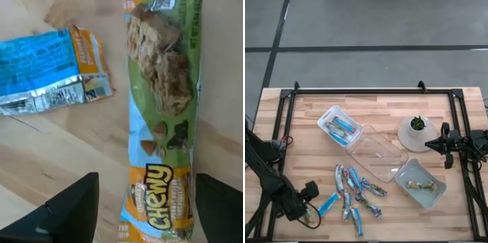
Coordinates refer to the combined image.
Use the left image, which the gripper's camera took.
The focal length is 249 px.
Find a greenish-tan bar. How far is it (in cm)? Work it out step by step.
Pixel: (162, 115)
Opposite edges: (128, 129), (194, 132)
Span in the image = √((194 − 128)² + (132 − 129)²) = 66 px
Actual span ≈ 3.2 cm
Distance = focal length × actual span ÷ span in the image = 249 × 3.2 ÷ 66 = 12.1 cm
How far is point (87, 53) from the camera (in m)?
0.12
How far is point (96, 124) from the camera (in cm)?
13.4
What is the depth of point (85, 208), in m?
0.08
